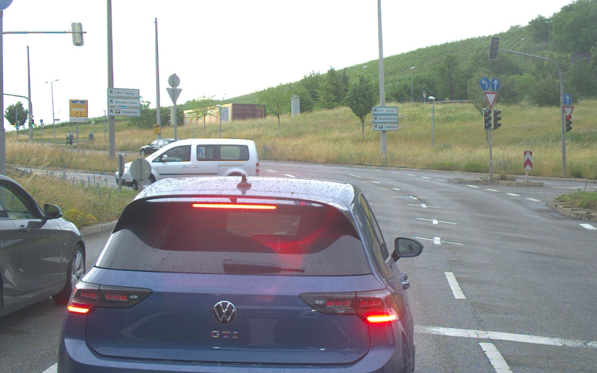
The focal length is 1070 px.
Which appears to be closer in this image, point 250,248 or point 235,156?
point 250,248

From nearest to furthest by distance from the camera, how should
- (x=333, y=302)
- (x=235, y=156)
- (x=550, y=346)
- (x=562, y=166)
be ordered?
(x=333, y=302), (x=550, y=346), (x=235, y=156), (x=562, y=166)

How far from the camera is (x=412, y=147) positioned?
77701 millimetres

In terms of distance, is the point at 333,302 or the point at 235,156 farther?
the point at 235,156

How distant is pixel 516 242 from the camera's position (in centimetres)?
2072

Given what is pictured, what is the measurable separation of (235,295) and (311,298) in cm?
34

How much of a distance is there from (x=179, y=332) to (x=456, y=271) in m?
11.4

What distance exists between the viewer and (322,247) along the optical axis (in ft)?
16.0

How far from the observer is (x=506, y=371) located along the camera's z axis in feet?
27.1

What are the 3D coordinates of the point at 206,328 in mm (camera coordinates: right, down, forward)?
(-405, 622, 4711)

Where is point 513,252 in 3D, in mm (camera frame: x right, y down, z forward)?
(3780, 1147, 18744)

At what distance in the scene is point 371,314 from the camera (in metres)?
4.77

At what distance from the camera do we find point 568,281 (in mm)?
15126

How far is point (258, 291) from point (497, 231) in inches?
740

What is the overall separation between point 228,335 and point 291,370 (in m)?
0.32

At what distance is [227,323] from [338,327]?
49 cm

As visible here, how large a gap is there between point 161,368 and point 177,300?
1.02ft

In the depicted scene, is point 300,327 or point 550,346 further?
point 550,346

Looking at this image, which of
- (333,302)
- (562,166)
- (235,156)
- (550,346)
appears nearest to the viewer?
(333,302)

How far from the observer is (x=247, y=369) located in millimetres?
4701

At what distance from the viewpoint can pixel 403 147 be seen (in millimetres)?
69993

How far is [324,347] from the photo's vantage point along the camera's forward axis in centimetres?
471

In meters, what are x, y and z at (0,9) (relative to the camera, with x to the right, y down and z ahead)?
(-5.01, -2.95, 17.90)
